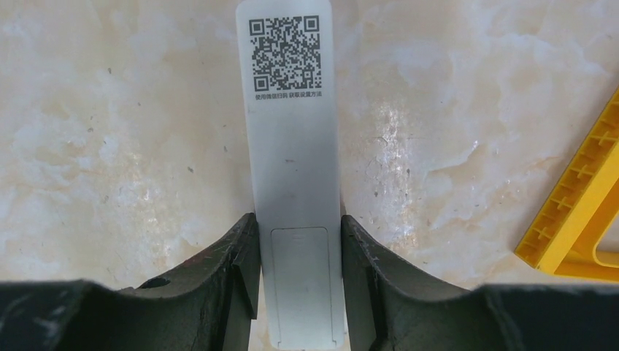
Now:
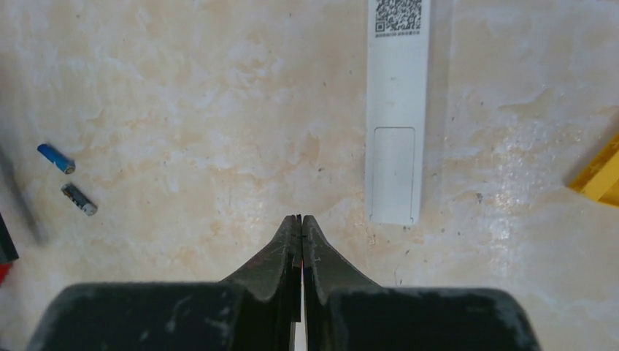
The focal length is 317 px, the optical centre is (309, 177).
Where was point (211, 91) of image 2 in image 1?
[3, 198]
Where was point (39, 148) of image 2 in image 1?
out of view
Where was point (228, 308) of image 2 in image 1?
on the gripper
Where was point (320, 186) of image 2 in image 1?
hidden
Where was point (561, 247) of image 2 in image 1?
hidden
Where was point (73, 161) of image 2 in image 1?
out of view
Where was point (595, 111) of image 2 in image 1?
[531, 165]
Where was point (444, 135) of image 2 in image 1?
[369, 216]
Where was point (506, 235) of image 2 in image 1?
hidden
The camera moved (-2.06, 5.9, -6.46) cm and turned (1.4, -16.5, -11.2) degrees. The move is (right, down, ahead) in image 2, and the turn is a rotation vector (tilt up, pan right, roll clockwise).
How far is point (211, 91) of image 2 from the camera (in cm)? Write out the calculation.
Same point in image 1: (3, 198)
Lens distortion: small
With the camera's turn undone = (3, 198) rotated by (-1.4, 16.5, 11.2) degrees = (144, 160)
Disparity in y = 160 - 91 = 69 px
Pixels from centre = 160 - 177 = -17 px
Depth = (focal length · move down - pixels from centre · move ahead) / disparity = (317 · 5.9 - (-17) · (-6.46)) / 69 = (1870.3 - 109.82) / 69 = 1760.48 / 69 = 25.5 cm
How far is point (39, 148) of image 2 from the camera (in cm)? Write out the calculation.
Same point in image 1: out of view, so can't triangulate
Depth by eye ≈ 31.9 cm
